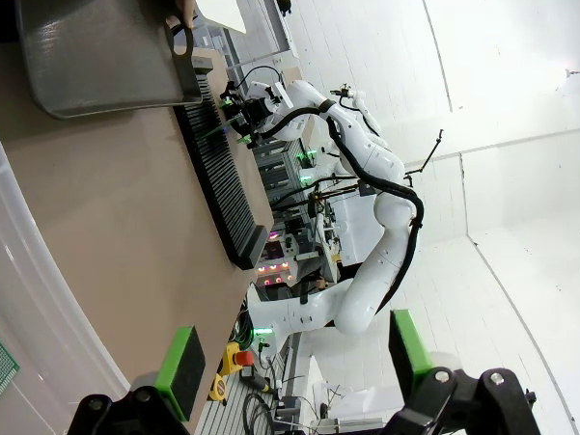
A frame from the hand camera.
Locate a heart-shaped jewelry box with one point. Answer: not in the image
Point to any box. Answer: (14, 270)
